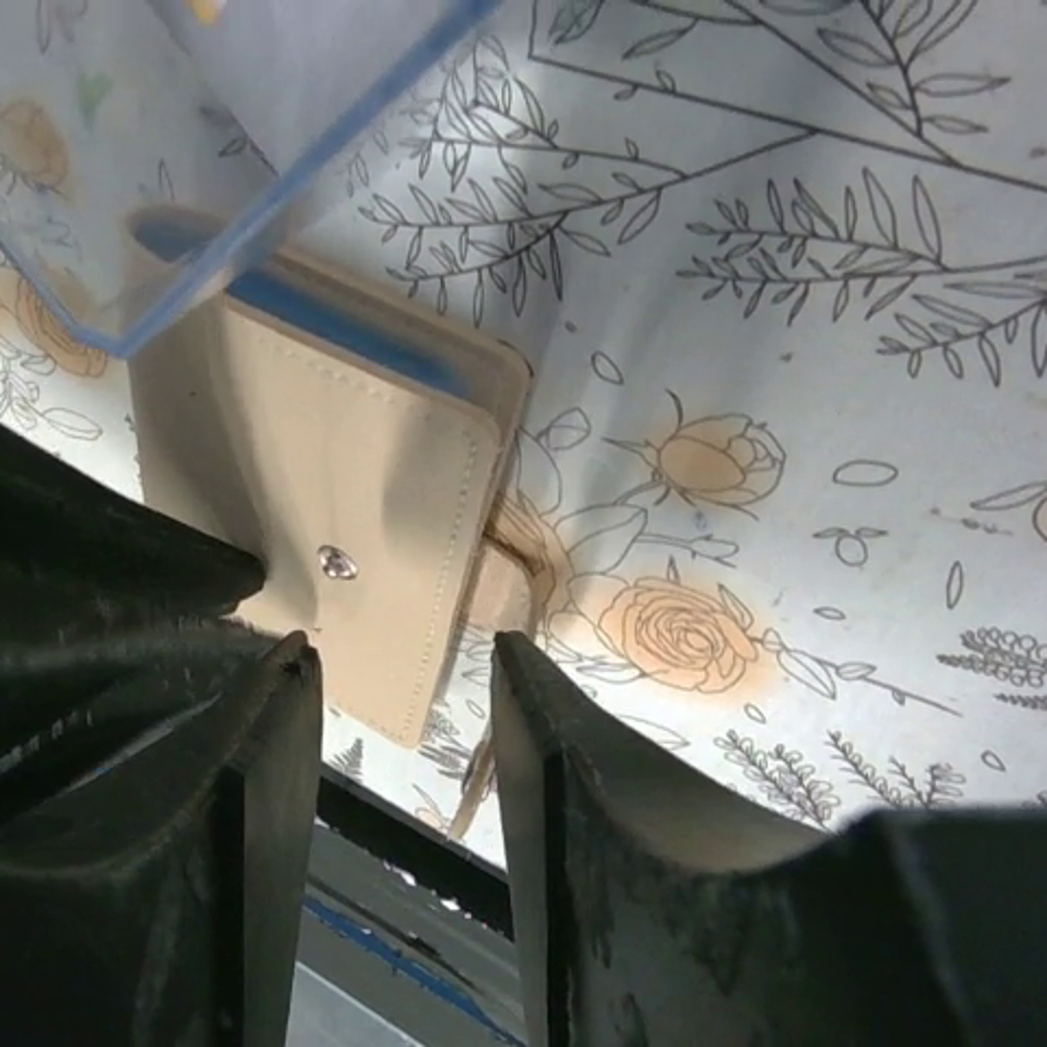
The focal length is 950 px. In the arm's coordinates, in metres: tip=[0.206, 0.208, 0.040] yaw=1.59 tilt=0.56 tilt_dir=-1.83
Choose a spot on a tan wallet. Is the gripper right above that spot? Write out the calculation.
Tan wallet: pixel (321, 456)
Where the gripper would land: (512, 516)
Offset right in the picture ≈ -0.034 m
Offset up in the picture ≈ 0.008 m
Picture right, in the arm's axes = (cos(yaw), sin(yaw)) = (cos(1.59), sin(1.59)) = (-0.019, 1.000)
Picture up, in the arm's axes = (-sin(yaw), cos(yaw)) = (-1.000, -0.019)
Move = offset right × picture right + offset up × picture up = -0.034 × (-0.019, 1.000) + 0.008 × (-1.000, -0.019) = (-0.007, -0.034) m
Target = tip + move = (0.206, 0.208) + (-0.007, -0.034) = (0.199, 0.174) m
Length of the move = √((-0.007)² + (-0.034)²) = 0.035 m
Lined up (within 0.02 m)? 0.035 ≥ 0.02, so no
